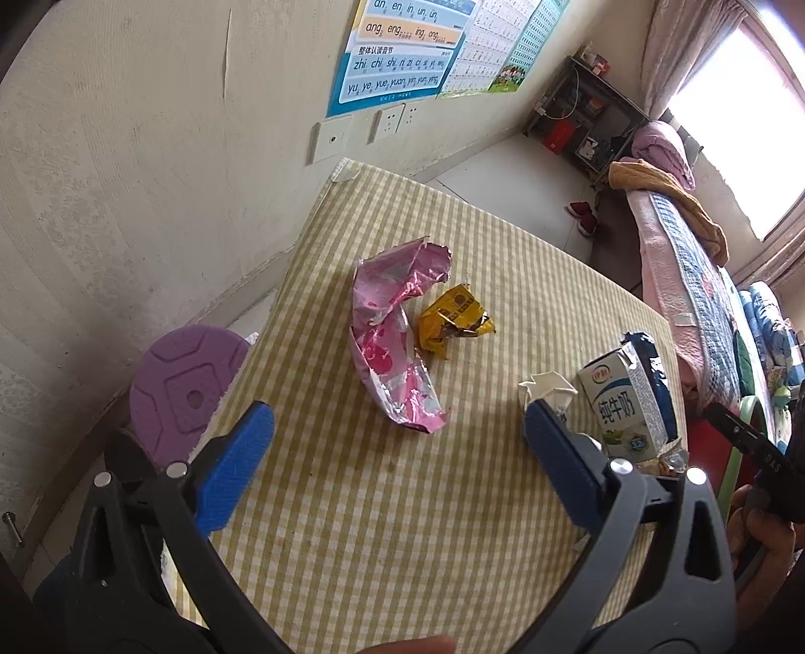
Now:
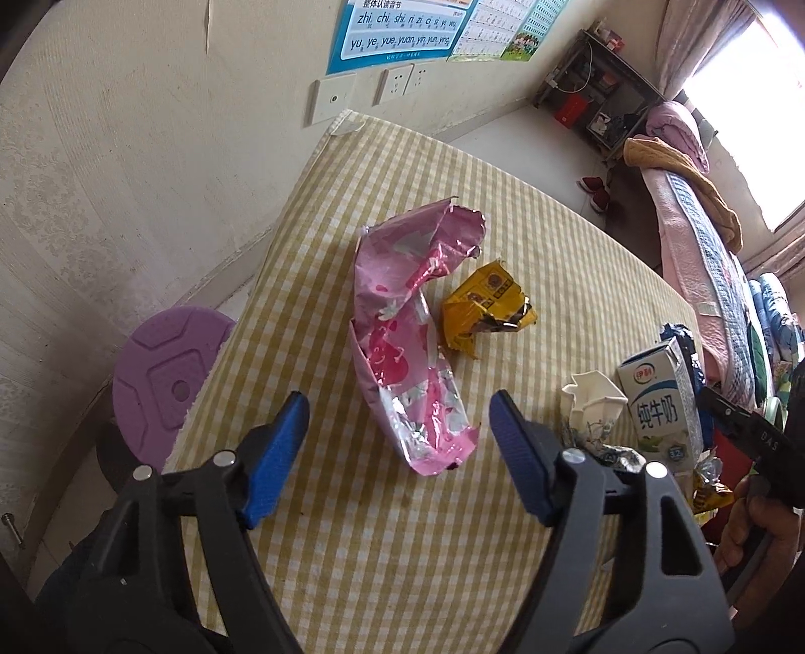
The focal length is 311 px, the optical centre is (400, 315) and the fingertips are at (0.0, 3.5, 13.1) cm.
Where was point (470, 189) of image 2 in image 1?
[446, 226]
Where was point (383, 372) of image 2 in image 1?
[373, 365]
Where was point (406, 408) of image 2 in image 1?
[390, 392]
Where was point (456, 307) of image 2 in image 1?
[428, 319]
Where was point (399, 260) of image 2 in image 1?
[385, 284]
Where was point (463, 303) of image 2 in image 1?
[433, 315]
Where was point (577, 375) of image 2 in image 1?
[536, 375]
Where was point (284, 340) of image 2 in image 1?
[300, 343]
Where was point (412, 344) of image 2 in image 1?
[395, 346]
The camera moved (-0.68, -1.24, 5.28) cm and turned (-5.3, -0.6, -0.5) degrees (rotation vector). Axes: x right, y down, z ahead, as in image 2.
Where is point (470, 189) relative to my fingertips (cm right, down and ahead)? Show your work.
In image 1: (446, 226)
Lens distortion: too large to triangulate
Depth ≈ 23.2 cm
Right of the camera ≈ 5.6 cm
Down from the camera ≈ -10.2 cm
From the fingertips = (right, down, depth) - fingertips = (5.6, -10.2, 23.2) - (0.0, 3.5, 13.1) = (5.6, -13.7, 10.1) cm
Between the fingers? no
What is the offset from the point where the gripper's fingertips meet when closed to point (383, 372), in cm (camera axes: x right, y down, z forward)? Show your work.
In image 1: (373, 365)
Lens distortion: small
Without the rotation = (373, 365) rotated by (5.3, 0.6, 0.5) degrees = (376, 336)
Parallax in y = 336 - 372 = -36 px
Pixels from centre = 336 - 315 = 21 px
Depth = (focal length · move down - pixels from centre · move ahead) / parallax = (311 · (-1.24) - 21 · 5.28) / (-36) = (-385.64 - 110.88) / (-36) = -496.52 / (-36) = 13.8 cm
Right of the camera = (x - centre x) · depth / focal length = (383 - 400) · 13.8 / 311 = -0.8 cm
Down from the camera = (y - centre y) · depth / focal length = (372 - 315) · 13.8 / 311 = 2.5 cm
From the fingertips = (right, down, depth) - fingertips = (-0.8, 2.5, 13.8) - (0.0, 3.5, 13.1) = (-0.8, -1.0, 0.7) cm
Between the fingers? maybe
